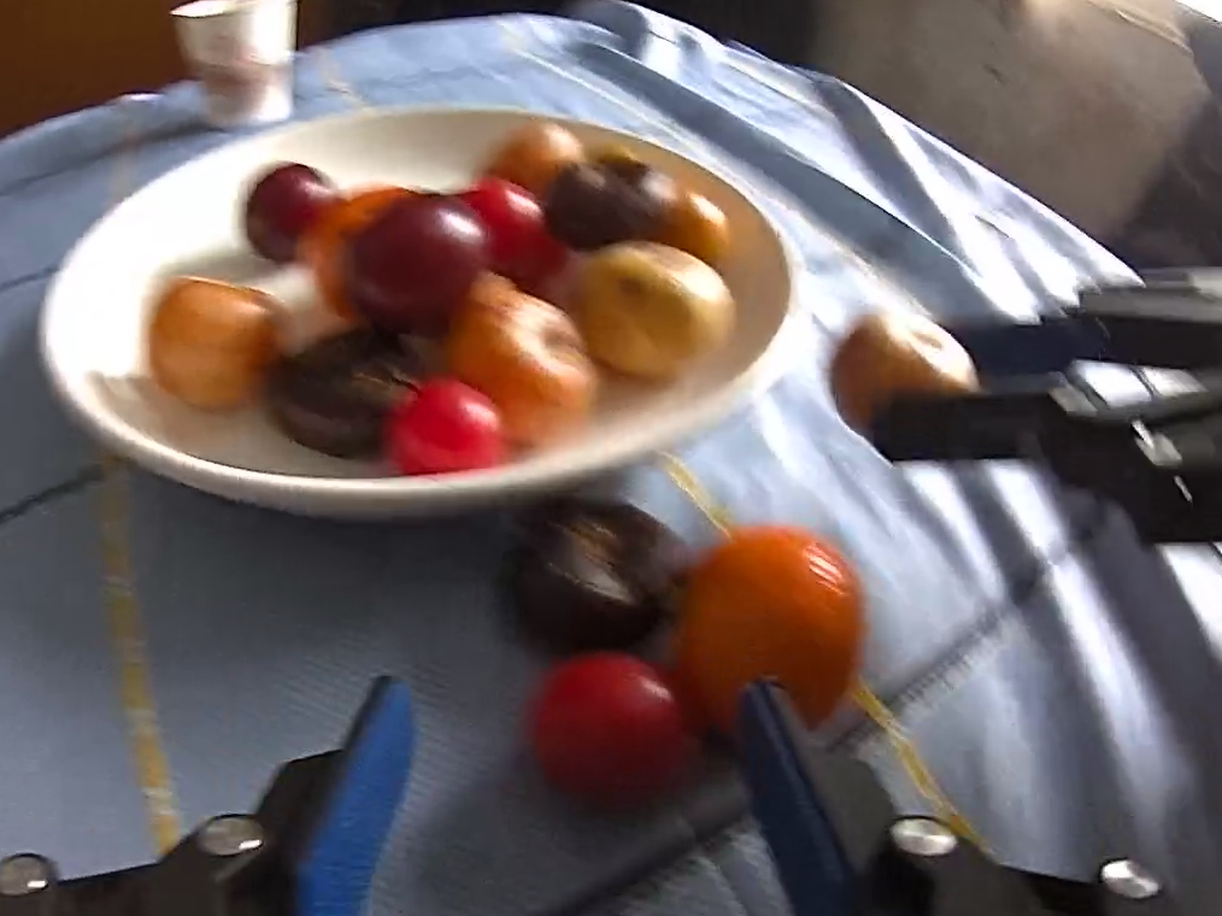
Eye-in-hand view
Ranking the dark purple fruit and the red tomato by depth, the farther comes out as the dark purple fruit.
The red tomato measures 30 mm across.
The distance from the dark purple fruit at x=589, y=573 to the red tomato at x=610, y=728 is 38 mm.
